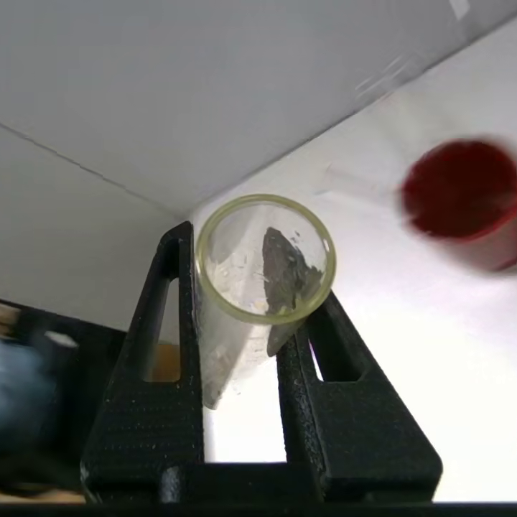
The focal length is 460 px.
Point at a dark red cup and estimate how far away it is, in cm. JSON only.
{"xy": [467, 203], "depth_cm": 38.2}
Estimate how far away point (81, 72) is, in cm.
45.2
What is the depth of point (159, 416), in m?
0.07
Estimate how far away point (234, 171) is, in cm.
60.3
